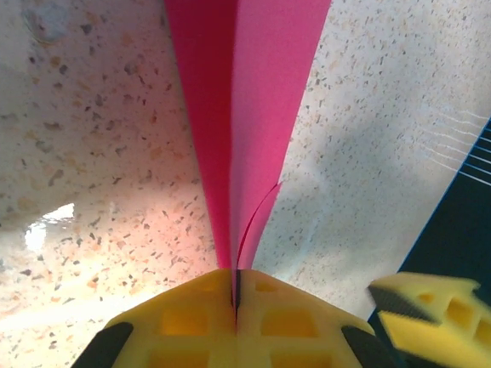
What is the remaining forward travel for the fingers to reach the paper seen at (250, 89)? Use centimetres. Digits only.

4.0

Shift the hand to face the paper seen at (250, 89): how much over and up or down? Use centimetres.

right by 0.4 / up by 4.6

